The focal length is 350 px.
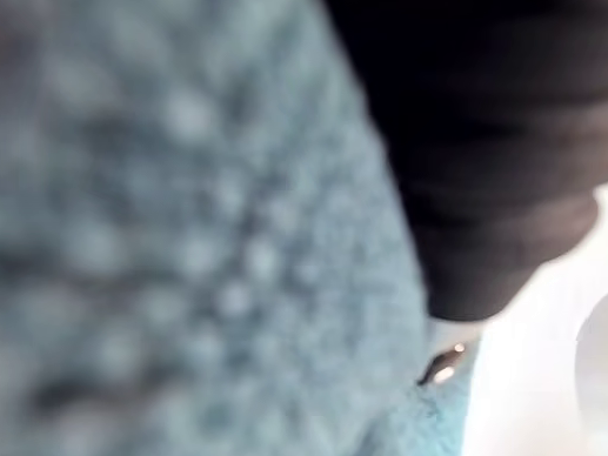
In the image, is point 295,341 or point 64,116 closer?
point 64,116

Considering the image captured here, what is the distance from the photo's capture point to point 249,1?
64 millimetres

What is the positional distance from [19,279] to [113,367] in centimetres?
1.5

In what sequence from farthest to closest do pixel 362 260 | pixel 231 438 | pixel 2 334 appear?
pixel 362 260 > pixel 231 438 > pixel 2 334

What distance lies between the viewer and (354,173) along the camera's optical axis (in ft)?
0.304

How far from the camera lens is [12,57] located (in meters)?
0.040

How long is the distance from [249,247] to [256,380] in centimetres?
2.5

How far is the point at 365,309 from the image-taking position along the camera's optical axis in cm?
9.4

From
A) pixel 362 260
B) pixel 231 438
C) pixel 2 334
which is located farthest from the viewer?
pixel 362 260

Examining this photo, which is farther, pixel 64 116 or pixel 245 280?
pixel 245 280

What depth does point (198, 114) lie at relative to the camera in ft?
0.191

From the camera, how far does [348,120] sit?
90 mm

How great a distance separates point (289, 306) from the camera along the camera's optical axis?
75 millimetres

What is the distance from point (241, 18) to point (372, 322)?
0.075 m

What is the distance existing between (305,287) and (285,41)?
1.97 inches

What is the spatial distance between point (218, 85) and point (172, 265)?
0.031 meters

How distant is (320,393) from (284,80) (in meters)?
0.068

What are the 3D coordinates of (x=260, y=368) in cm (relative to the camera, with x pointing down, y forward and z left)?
(2.7, 6.6, 0.8)

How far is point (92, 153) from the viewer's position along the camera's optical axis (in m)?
0.047

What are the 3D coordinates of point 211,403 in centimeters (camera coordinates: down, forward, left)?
(2.9, 5.5, 1.5)

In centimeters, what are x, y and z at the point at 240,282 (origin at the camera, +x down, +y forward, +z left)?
(1.0, 6.4, 1.2)

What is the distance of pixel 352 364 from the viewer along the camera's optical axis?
0.089 metres
